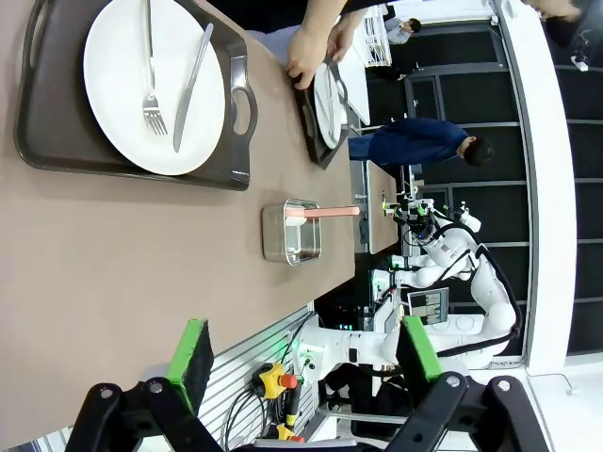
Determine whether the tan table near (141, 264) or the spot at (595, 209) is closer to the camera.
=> The tan table near (141, 264).
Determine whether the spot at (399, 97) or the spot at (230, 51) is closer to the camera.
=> The spot at (230, 51).
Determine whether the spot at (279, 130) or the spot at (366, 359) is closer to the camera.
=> The spot at (279, 130).
